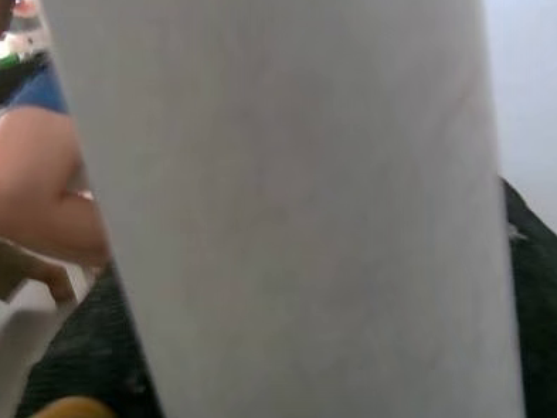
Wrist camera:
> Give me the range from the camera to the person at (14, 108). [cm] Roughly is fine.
93 cm
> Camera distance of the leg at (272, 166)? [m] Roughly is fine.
0.06 m
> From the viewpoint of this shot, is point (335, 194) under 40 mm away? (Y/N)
N
